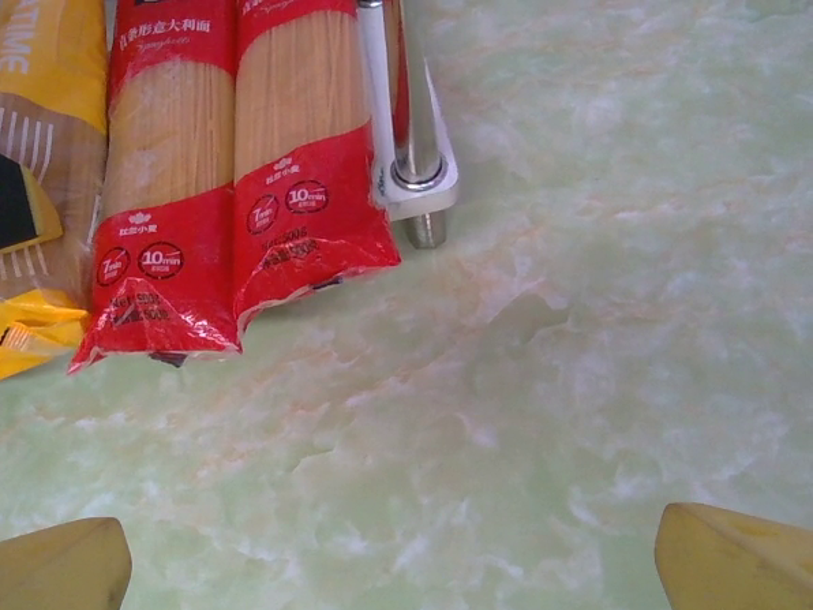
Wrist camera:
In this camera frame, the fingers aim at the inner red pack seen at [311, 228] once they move up.
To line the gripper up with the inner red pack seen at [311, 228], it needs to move 3.3 cm left.
